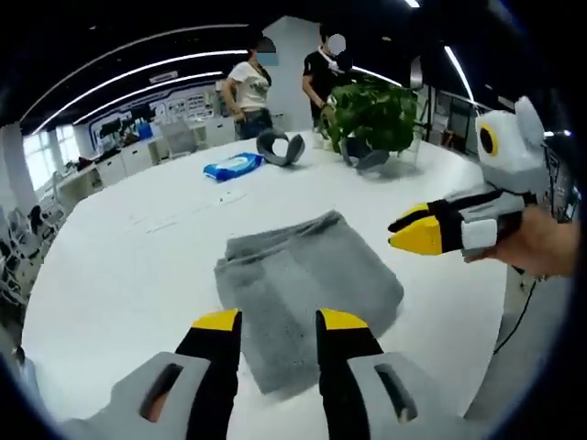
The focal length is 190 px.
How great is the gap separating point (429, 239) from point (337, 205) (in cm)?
27.8

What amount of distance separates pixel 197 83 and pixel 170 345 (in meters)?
6.630

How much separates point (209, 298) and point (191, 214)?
0.229 meters

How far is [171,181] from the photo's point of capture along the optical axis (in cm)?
57.3

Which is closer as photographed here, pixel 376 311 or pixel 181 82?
pixel 376 311

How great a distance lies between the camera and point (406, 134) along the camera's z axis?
500 mm

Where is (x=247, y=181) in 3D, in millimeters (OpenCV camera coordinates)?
(-107, -114, 518)

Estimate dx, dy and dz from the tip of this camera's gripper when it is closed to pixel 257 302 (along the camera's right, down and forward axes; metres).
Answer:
(-0.027, 0.033, 0.065)

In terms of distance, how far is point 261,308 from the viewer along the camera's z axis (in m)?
0.184

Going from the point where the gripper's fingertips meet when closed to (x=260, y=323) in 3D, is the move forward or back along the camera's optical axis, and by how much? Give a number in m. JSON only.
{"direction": "forward", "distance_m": 0.046}

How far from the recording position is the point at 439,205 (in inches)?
5.61

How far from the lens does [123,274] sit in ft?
0.802

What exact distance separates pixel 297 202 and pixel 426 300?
12.26 inches

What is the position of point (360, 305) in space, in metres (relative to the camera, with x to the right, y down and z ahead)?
(0.079, 0.087, 0.181)

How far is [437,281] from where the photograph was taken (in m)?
0.221

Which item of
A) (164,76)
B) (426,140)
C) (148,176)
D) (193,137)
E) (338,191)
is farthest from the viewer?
(164,76)

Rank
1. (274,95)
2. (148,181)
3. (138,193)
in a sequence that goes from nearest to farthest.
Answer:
1. (138,193)
2. (148,181)
3. (274,95)

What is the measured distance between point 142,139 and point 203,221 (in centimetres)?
319.8

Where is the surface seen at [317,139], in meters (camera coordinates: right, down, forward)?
(0.131, -0.342, 0.745)

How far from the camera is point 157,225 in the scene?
0.362 m

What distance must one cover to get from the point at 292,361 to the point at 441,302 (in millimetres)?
221

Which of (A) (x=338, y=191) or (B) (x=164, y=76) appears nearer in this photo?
(A) (x=338, y=191)

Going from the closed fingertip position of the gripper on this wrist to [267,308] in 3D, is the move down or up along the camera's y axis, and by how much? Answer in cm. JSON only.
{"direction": "down", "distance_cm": 3.7}

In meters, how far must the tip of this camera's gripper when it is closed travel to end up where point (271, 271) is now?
0.101

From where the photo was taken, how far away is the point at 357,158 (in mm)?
615

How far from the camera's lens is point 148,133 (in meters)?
2.310

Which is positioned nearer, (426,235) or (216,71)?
(426,235)
